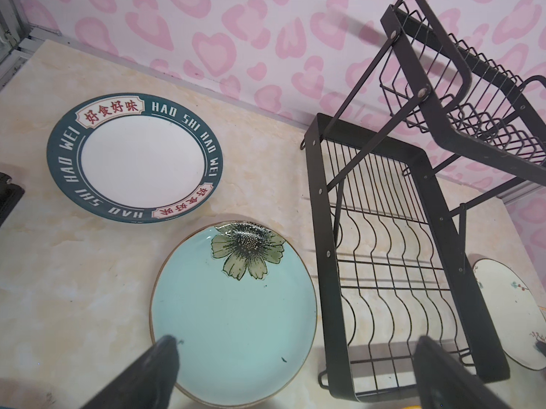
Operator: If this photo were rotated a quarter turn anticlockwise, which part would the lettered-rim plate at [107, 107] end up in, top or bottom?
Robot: bottom
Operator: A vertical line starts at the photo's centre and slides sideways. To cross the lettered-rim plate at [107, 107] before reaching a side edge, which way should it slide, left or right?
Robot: left
